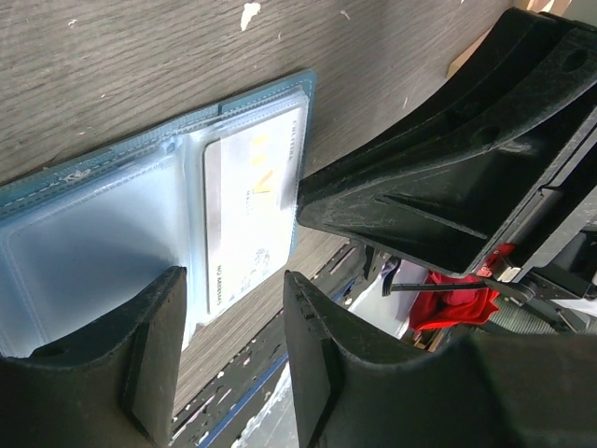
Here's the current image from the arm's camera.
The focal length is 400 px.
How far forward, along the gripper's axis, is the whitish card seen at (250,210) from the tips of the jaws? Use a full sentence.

Along where the gripper points, the separation between its tips and the whitish card seen at (250,210) is 0.032 meters.

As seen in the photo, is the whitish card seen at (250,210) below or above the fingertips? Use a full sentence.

In the photo, the whitish card seen at (250,210) is above the fingertips.

